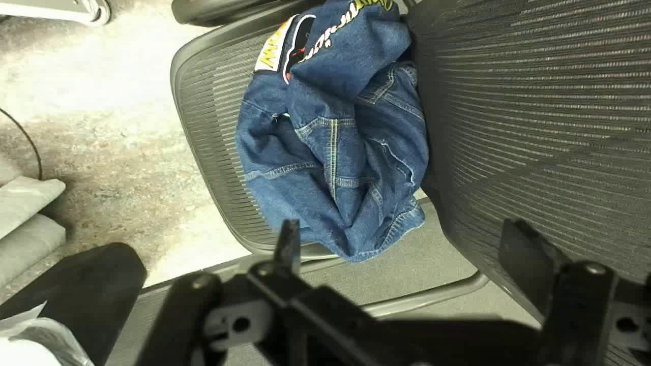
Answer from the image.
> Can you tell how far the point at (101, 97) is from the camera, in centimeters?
Depth: 117.1cm.
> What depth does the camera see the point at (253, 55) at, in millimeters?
It's roughly 684mm from the lens.
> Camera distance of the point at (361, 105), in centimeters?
The point at (361, 105) sits about 65.6cm away.
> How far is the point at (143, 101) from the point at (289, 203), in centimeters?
Roughly 81.5cm in a straight line.
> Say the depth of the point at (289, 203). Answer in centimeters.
Approximately 62.3cm.
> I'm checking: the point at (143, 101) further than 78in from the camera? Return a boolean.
False
